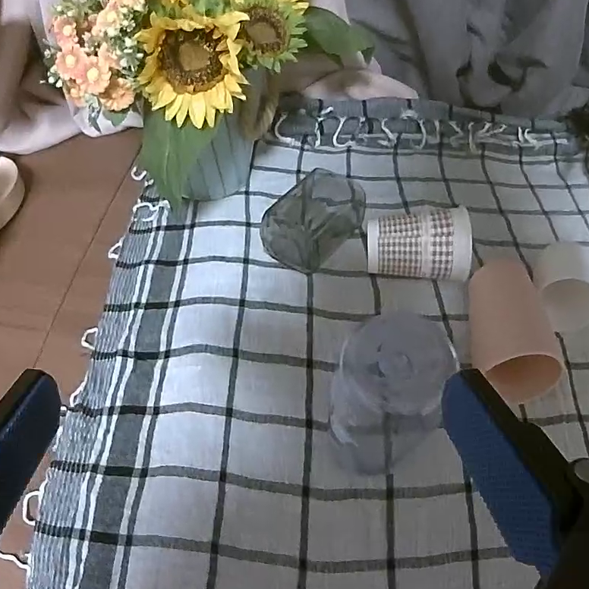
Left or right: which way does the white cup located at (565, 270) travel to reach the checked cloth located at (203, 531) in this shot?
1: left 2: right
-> 1
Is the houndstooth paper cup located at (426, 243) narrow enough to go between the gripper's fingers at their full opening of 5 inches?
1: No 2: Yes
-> 2
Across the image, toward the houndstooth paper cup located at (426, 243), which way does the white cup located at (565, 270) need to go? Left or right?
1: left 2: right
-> 1
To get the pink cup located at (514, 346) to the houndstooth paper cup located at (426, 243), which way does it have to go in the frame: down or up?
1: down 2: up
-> 2
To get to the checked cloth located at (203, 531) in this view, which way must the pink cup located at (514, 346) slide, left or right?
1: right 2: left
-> 2
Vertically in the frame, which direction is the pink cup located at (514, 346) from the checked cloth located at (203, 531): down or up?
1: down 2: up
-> 2
